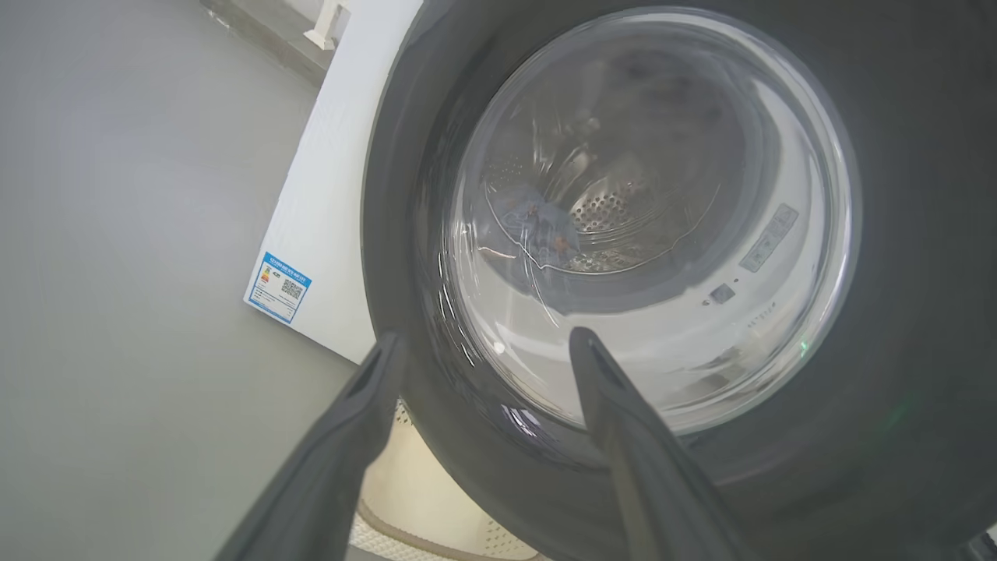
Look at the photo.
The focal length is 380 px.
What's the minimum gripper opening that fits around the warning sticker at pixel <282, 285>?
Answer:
Approx. 6.8 cm
